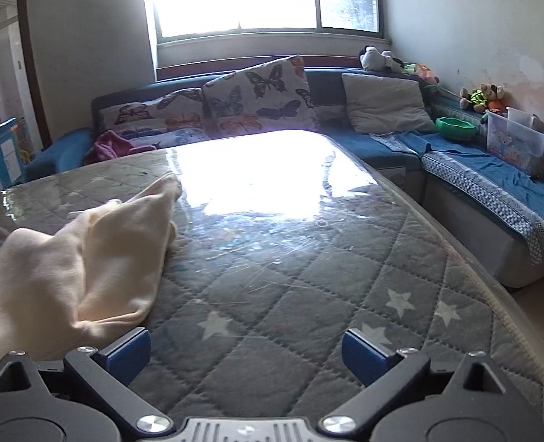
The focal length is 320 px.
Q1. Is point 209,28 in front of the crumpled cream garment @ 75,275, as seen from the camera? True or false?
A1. false

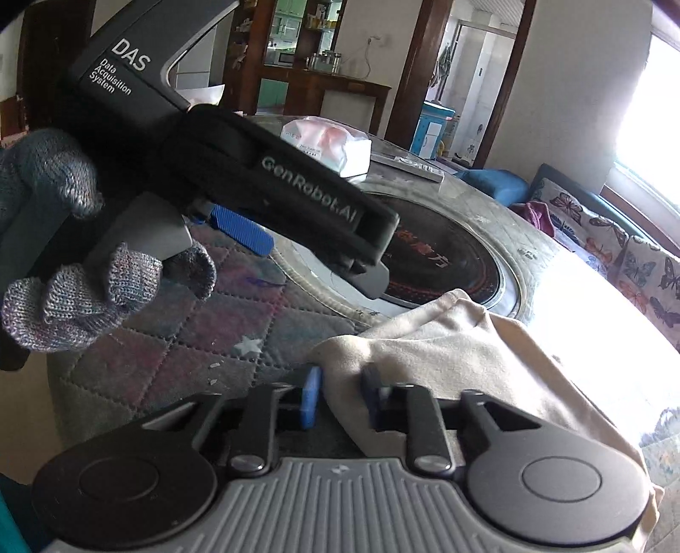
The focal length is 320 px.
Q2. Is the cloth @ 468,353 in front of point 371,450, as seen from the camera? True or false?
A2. false

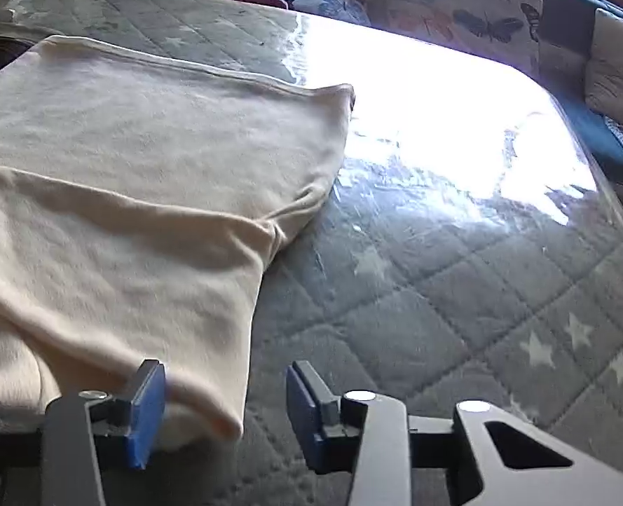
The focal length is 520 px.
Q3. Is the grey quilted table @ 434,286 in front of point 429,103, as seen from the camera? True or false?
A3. true

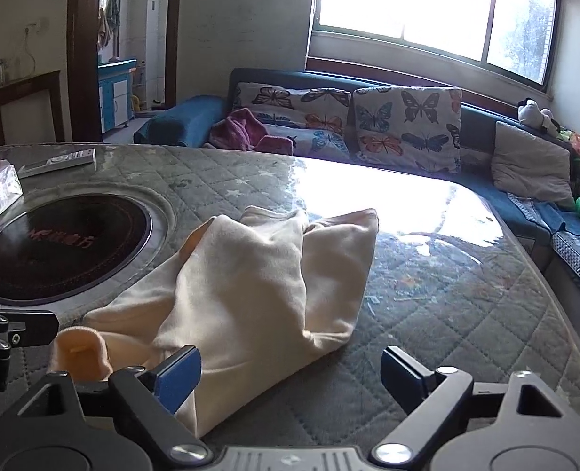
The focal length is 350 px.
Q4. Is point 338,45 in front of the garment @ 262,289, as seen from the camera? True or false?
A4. false

